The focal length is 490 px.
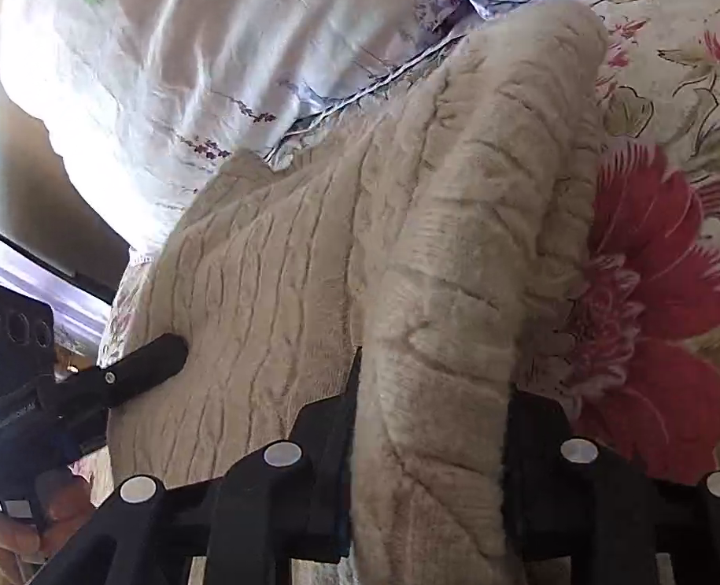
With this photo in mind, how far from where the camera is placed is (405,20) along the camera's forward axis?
240 millimetres

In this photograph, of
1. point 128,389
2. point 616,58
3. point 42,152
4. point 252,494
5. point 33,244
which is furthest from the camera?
point 33,244

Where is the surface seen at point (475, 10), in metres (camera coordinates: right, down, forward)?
(0.061, -0.157, 0.233)

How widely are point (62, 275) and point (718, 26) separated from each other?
111.3 cm

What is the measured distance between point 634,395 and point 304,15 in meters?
0.251

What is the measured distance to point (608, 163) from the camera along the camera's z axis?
0.446 ft

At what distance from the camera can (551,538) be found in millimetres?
67

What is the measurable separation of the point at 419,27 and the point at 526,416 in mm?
230

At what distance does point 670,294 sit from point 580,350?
2.9cm

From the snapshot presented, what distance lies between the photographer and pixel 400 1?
0.753 ft

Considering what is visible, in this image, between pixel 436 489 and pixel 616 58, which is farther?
pixel 616 58

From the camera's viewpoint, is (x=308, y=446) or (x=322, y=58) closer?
(x=308, y=446)

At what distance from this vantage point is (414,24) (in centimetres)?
24.2

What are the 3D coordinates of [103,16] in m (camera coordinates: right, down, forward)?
(-0.183, -0.177, 0.259)

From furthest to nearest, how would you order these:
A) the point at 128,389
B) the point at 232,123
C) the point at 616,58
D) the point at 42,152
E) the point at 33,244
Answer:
the point at 33,244 > the point at 42,152 > the point at 232,123 > the point at 128,389 > the point at 616,58

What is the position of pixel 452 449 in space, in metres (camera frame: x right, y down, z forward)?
(0.016, 0.029, 0.084)

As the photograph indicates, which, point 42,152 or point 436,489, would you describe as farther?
point 42,152

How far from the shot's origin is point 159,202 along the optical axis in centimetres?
42.2

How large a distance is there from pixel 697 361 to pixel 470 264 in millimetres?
62

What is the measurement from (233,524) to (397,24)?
256mm

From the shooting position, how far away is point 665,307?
107 millimetres

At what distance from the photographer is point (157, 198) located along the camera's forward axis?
0.416 metres

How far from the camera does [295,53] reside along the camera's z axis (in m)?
0.267
